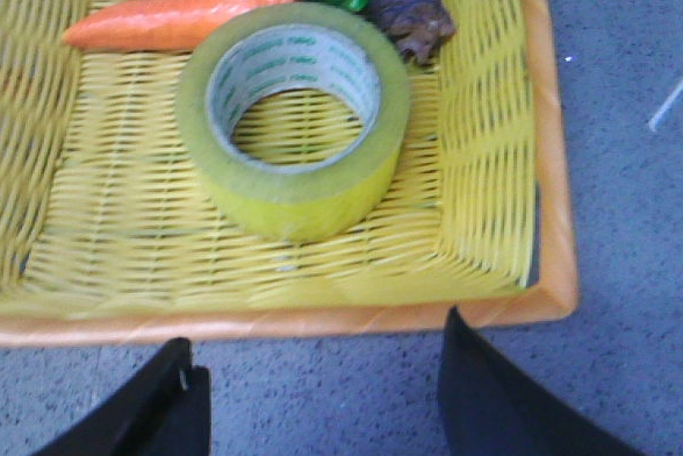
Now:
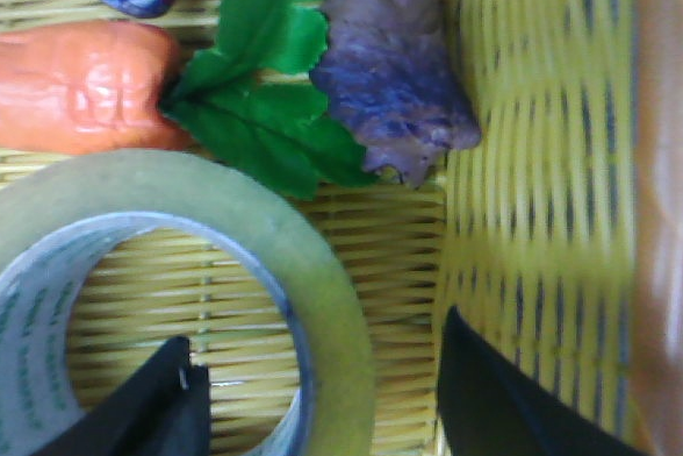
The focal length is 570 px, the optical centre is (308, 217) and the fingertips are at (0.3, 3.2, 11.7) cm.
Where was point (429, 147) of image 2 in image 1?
[429, 34]
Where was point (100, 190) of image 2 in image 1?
[279, 15]
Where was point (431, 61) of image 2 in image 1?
out of view
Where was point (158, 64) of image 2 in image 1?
out of view
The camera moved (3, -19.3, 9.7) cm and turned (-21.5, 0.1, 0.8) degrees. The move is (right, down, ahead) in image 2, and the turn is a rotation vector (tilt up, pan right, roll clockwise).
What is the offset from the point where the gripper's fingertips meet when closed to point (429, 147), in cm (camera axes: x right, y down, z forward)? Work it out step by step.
Match in image 1: (429, 34)
Lens distortion: small
Without the rotation = (429, 34) rotated by (21.5, -0.1, -0.8) degrees = (451, -252)
Parallax in y = -252 − 147 = -399 px
Pixels from centre = -252 − 217 = -469 px
Depth = (focal length × move down − pixels from centre × move ahead) / parallax = (570 × (-19.3) − (-469) × 9.7) / (-399) = (-11001 − (-4549.3)) / (-399) = -6451.7 / (-399) = 16.2 cm
Right of the camera = (x − centre x) × depth / focal length = (429 − 308) × 16.2 / 570 = 3.4 cm
Down from the camera = (y − centre y) × depth / focal length = (147 − 217) × 16.2 / 570 = -2.0 cm
Offset = (right, down, depth) − fingertips = (3.4, -2.0, 16.2) − (0.3, 3.2, 11.7) = (3.1, -5.2, 4.5) cm
Between the fingers? no
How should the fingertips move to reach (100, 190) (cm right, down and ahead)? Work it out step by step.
Match in image 1: (279, 15)
Lens distortion: small
Without the rotation = (279, 15) rotated by (21.5, -0.1, -0.8) degrees = (265, -278)
Parallax in y = -278 − 190 = -468 px
Pixels from centre = -278 − 217 = -495 px
Depth = (focal length × move down − pixels from centre × move ahead) / parallax = (570 × (-19.3) − (-495) × 9.7) / (-468) = (-11001 − (-4801.5)) / (-468) = -6199.5 / (-468) = 13.2 cm
Right of the camera = (x − centre x) × depth / focal length = (100 − 308) × 13.2 / 570 = -4.8 cm
Down from the camera = (y − centre y) × depth / focal length = (190 − 217) × 13.2 / 570 = -0.6 cm
Offset = (right, down, depth) − fingertips = (-4.8, -0.6, 13.2) − (0.3, 3.2, 11.7) = (-5.1, -3.8, 1.5) cm
Between the fingers? no
